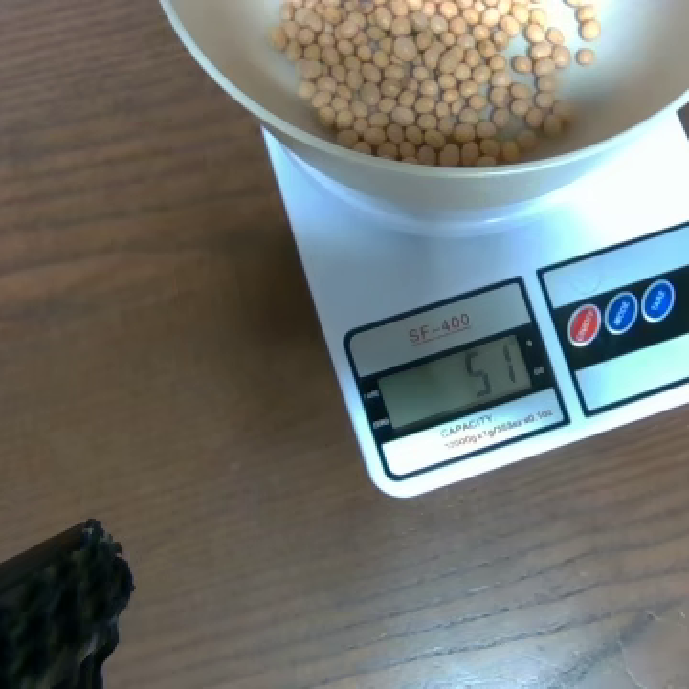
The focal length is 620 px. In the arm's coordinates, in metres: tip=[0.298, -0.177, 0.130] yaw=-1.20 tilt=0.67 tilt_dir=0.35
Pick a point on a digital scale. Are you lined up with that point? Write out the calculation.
Digital scale: pixel (538, 326)
Going straight down, the gripper lands at: (412, 516)
Error right in the image ≈ 0.044 m
Error up in the image ≈ 0.067 m
Image right, in the arm's axes = (cos(yaw), sin(yaw)) = (cos(-1.20), sin(-1.20)) = (0.362, -0.932)
Image up, in the arm's axes = (-sin(yaw), cos(yaw)) = (0.932, 0.362)
Move = error right × image right + error up × image up = 0.044 × (0.362, -0.932) + 0.067 × (0.932, 0.362) = (0.078, -0.017) m
Target = tip + move = (0.298, -0.177) + (0.078, -0.017) = (0.376, -0.194) m
Length of the move = √(0.078² + (-0.017)²) = 0.080 m
Lined up (within 0.02 m)? 0.080 ≥ 0.02, so no
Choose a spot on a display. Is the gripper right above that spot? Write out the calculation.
Display: pixel (479, 374)
Going straight down, the gripper lands at: (412, 516)
Error right in the image ≈ 0.023 m
Error up in the image ≈ 0.050 m
Image right, in the arm's axes = (cos(yaw), sin(yaw)) = (cos(-1.20), sin(-1.20)) = (0.362, -0.932)
Image up, in the arm's axes = (-sin(yaw), cos(yaw)) = (0.932, 0.362)
Move = error right × image right + error up × image up = 0.023 × (0.362, -0.932) + 0.050 × (0.932, 0.362) = (0.055, -0.003) m
Target = tip + move = (0.298, -0.177) + (0.055, -0.003) = (0.353, -0.180) m
Length of the move = √(0.055² + (-0.003)²) = 0.055 m
Lined up (within 0.02 m)? 0.055 ≥ 0.02, so no
